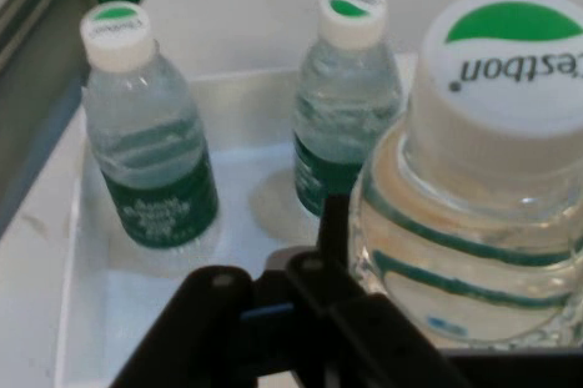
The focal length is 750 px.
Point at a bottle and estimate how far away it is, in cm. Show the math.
Location: (142, 120)
Opposite edges: (94, 152), (198, 117)
Apparent size = sqrt((198 - 94)**2 + (152 - 117)**2) = 110 px
Actual size ~ 5.5 cm
Distance = focal length * actual size / apparent size = 750 * 5.5 / 110 = 37.5 cm
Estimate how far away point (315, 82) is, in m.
0.381
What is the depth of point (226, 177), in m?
0.518
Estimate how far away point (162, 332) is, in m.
0.113
